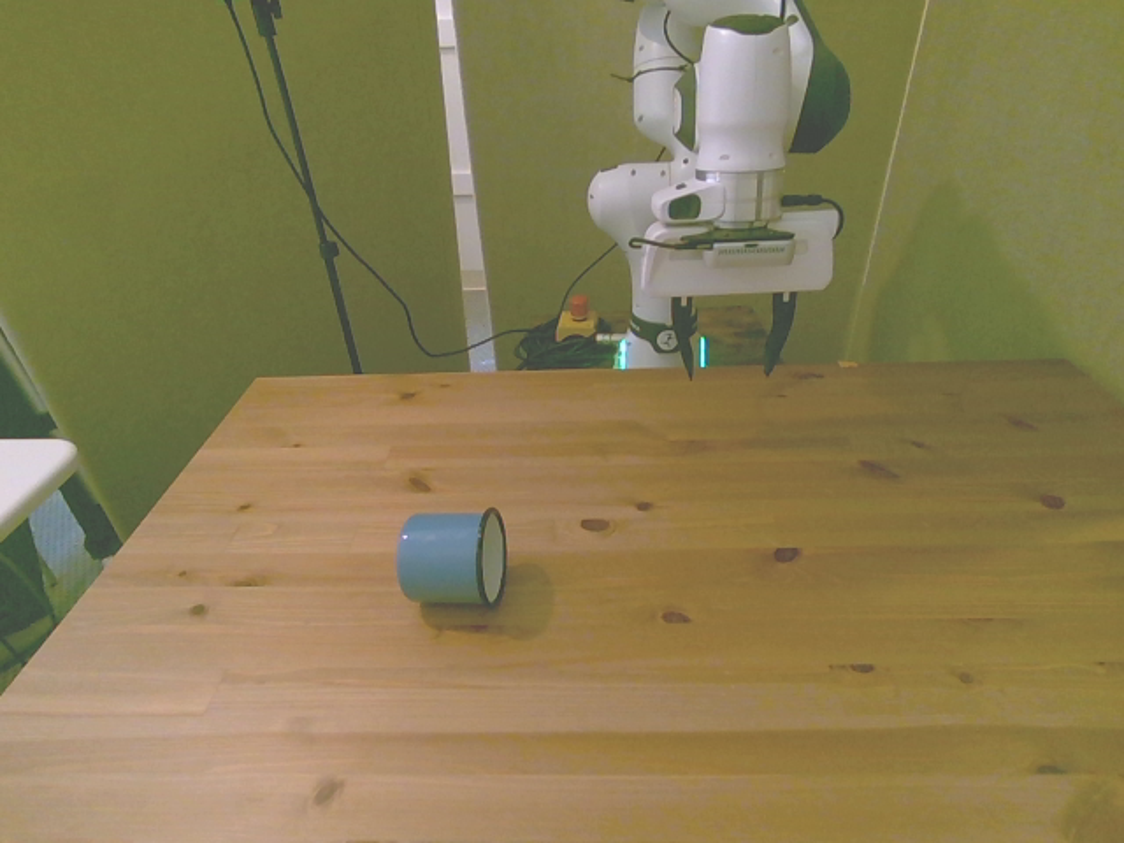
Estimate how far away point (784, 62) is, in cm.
61.2
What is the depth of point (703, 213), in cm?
66.9
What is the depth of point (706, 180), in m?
0.665
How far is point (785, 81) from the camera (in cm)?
61.9
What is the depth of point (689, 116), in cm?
68.5
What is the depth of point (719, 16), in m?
0.816
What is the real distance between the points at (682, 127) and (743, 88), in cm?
9.3
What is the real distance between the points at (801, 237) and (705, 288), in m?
0.106
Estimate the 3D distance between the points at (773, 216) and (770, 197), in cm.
2.1
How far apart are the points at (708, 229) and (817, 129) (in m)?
0.160
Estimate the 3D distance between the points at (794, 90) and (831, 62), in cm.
4.7
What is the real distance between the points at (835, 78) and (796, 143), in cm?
6.7
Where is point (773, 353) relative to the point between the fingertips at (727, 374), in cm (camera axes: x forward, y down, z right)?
-2.4, -2.1, 4.4
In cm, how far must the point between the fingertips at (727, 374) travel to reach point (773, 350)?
5.6
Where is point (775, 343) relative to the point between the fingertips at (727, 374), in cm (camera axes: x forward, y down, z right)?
-2.9, -3.2, 4.4
